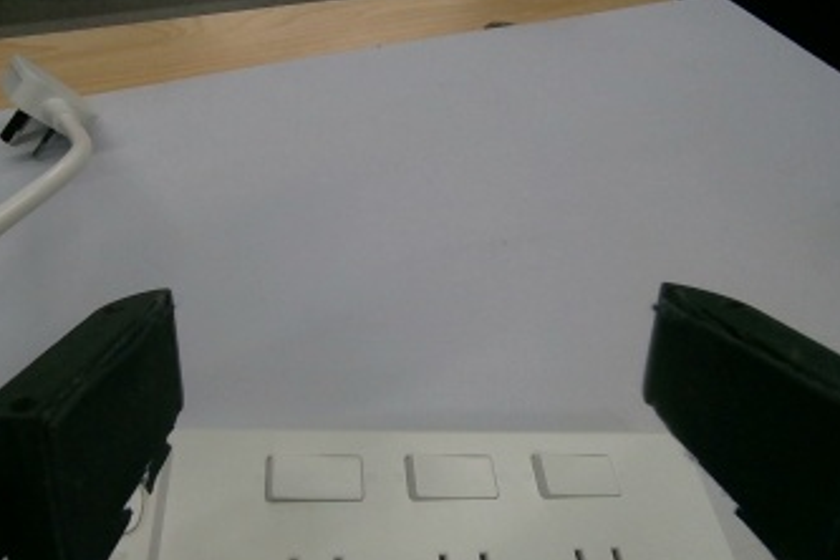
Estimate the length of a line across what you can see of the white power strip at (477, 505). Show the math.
Real span ≈ 18.3 cm
Edges: (145, 505), (707, 505)
Span in pixels = 707 − 145 = 562 px
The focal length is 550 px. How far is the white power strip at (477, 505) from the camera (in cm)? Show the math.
Depth = focal length × real span ÷ span in pixels = 550 × 18.3 ÷ 562 = 17.9 cm
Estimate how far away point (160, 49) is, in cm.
36.2
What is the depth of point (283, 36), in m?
0.394
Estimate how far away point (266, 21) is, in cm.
40.2
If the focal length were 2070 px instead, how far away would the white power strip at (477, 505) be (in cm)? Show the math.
Depth = focal length × real span ÷ span in pixels = 2070 × 18.3 ÷ 562 = 67.4 cm
